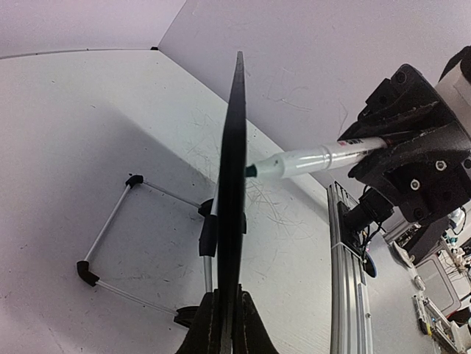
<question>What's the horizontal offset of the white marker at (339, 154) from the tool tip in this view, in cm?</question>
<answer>The lateral offset of the white marker from the gripper fingertips is 4.1 cm right.</answer>
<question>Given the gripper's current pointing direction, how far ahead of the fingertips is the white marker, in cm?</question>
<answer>The approach depth from the fingertips to the white marker is about 2.0 cm.</answer>
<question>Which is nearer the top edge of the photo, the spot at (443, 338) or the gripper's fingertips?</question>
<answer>The gripper's fingertips are nearer the top of the photo than the spot at (443, 338).</answer>
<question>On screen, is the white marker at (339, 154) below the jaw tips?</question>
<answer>No.</answer>
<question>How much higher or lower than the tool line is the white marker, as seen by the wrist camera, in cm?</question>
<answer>The end-effector-frame vertical offset from the gripper line to the white marker comes out to 5.5 cm up.</answer>
